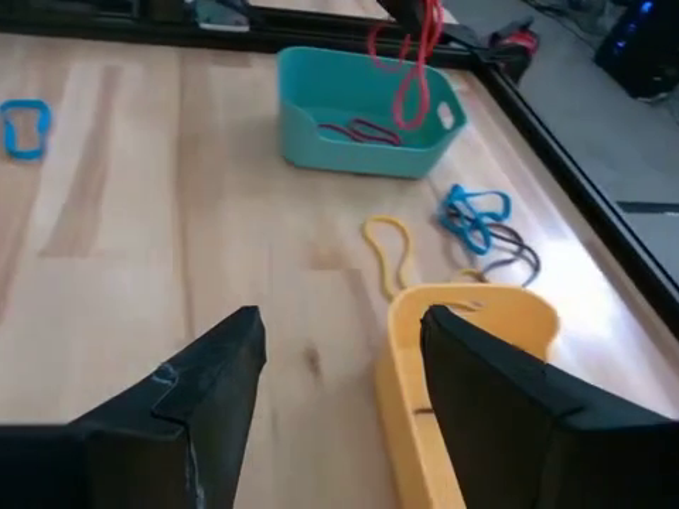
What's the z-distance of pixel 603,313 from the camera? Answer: roughly 35.7 centimeters
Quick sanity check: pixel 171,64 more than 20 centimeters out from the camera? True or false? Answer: true
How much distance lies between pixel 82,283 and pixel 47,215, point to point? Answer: roughly 6.5 centimeters
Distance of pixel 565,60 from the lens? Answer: roughly 300.1 centimeters
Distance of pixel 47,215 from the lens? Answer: roughly 29.4 centimeters
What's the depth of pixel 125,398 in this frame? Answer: roughly 6.2 centimeters
